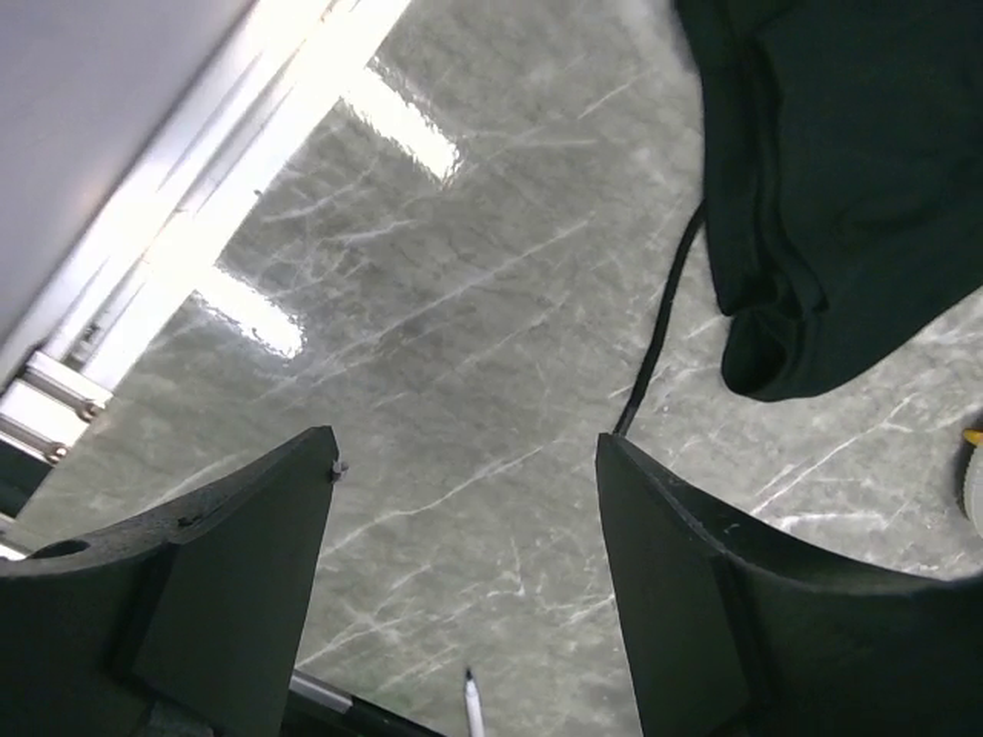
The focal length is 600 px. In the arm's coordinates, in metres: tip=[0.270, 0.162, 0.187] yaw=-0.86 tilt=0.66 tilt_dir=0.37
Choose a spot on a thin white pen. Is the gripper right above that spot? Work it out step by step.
Thin white pen: at (472, 702)
Going straight down, the gripper lands at: (396, 320)
Gap right in the image: about 0.044 m
Gap up in the image: about -0.263 m
Image right, in the arm's axes = (cos(yaw), sin(yaw)) = (cos(-0.86), sin(-0.86)) = (0.652, -0.758)
Image up, in the arm's axes = (-sin(yaw), cos(yaw)) = (0.758, 0.652)
Move = gap right * image right + gap up * image up = 0.044 * (0.652, -0.758) + (-0.263) * (0.758, 0.652) = (-0.171, -0.205) m
New position = tip + move = (0.270, 0.162) + (-0.171, -0.205) = (0.099, -0.043) m
Length of the move = sqrt((-0.171)^2 + (-0.205)^2) = 0.267 m
Lined up (within 0.02 m)? 0.267 >= 0.02, so no
